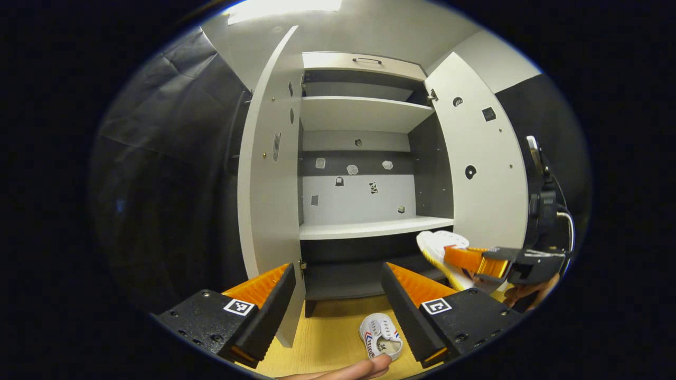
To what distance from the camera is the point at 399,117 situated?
0.123m

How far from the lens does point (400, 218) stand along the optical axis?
149 mm

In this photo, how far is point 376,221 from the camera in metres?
0.147

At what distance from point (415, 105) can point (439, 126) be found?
26 mm

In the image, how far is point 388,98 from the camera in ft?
0.467

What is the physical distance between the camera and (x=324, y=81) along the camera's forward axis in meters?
0.115

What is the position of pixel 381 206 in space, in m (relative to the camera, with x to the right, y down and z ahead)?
(0.040, 0.015, 0.150)

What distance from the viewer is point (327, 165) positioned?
0.488 feet

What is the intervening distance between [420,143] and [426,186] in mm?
45

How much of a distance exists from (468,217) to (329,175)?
11.7 cm

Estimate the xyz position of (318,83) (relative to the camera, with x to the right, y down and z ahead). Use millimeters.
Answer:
(-17, -109, 119)

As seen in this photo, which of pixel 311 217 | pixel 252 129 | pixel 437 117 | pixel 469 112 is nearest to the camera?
pixel 252 129

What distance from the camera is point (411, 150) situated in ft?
0.503

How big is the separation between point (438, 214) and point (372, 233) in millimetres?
63

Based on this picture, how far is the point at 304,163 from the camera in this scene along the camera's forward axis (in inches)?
5.80

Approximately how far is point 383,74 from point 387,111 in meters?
0.042

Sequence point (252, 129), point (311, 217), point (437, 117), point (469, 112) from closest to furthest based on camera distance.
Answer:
point (252, 129), point (469, 112), point (437, 117), point (311, 217)

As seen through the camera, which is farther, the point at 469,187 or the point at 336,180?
the point at 336,180

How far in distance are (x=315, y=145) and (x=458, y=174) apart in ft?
0.398

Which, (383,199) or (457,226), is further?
(383,199)

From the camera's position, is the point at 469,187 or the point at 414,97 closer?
the point at 469,187

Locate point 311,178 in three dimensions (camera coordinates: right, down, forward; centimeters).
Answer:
(-2.3, -1.5, 14.7)

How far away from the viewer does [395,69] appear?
0.106 meters
